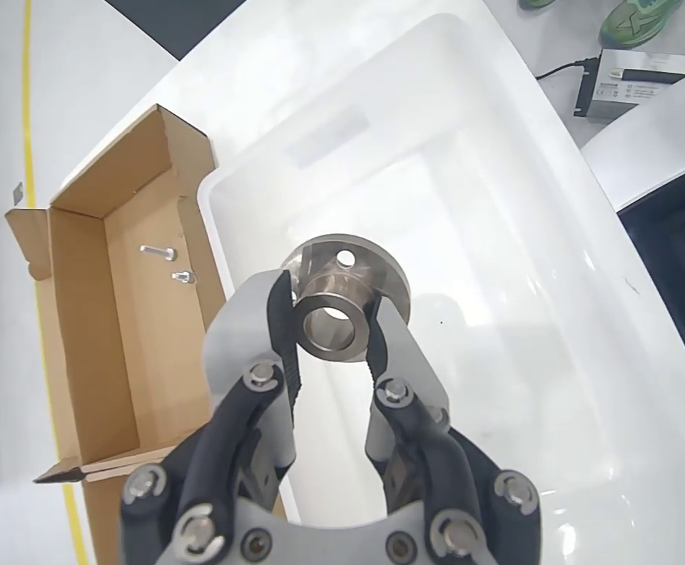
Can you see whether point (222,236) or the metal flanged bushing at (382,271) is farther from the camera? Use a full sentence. Checking point (222,236) against the metal flanged bushing at (382,271), the farther from the camera turns out to be point (222,236).
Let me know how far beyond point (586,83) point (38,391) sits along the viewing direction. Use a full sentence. Point (38,391) sits deeper in the scene than point (586,83), by 82.9 centimetres.
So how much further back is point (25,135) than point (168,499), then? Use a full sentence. With point (168,499) set to zero depth, point (25,135) sits at 198.3 centimetres.
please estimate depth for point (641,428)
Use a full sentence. The distance from the camera to point (641,428) is 20.1 centimetres.
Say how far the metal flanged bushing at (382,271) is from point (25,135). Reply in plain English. Straight-line distance, the metal flanged bushing at (382,271) to point (25,135): 295.7 centimetres.
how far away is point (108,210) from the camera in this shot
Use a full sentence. Point (108,210) lies at roughly 44.5 centimetres from the camera.
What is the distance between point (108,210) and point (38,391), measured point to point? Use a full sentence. Measured point to point, point (108,210) and point (38,391) are 191.2 centimetres apart.
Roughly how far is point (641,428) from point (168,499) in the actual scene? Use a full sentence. distance from point (641,428) to point (168,499) is roughly 26.3 centimetres
